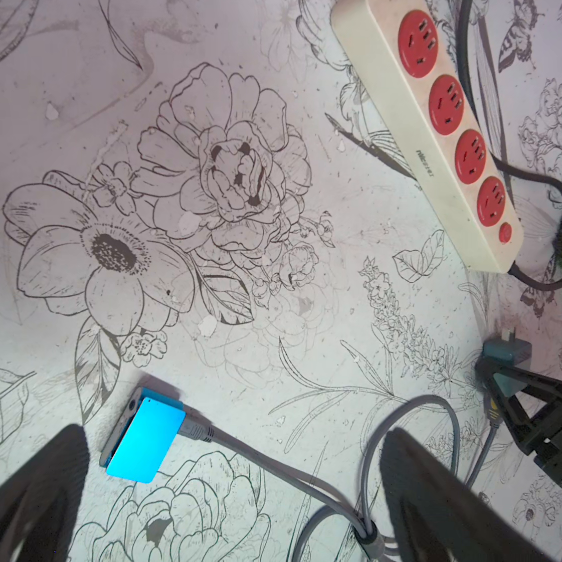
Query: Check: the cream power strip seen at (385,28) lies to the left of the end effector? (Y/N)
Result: N.
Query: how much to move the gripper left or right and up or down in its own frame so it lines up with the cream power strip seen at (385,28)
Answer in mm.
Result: Right 88 mm, then up 111 mm.
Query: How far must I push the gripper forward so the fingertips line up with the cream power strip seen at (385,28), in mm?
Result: Around 174 mm.
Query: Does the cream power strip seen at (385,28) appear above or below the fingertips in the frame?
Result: Above.
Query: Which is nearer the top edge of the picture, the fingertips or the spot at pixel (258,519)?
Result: The fingertips.
